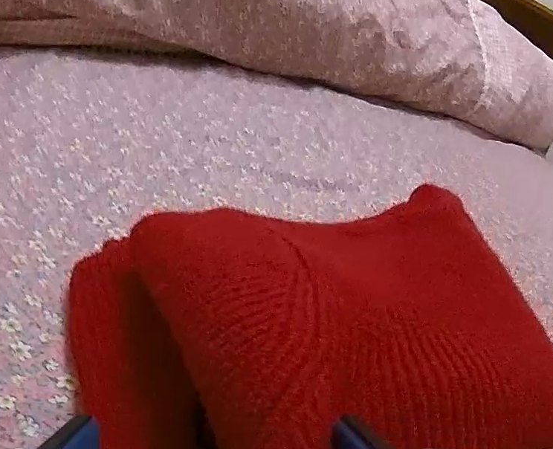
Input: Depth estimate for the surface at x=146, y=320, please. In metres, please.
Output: The surface at x=146, y=320 sits about 0.249 m away.
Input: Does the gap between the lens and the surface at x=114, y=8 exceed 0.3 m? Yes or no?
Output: Yes
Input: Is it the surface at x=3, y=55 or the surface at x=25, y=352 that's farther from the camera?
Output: I'd go with the surface at x=3, y=55.
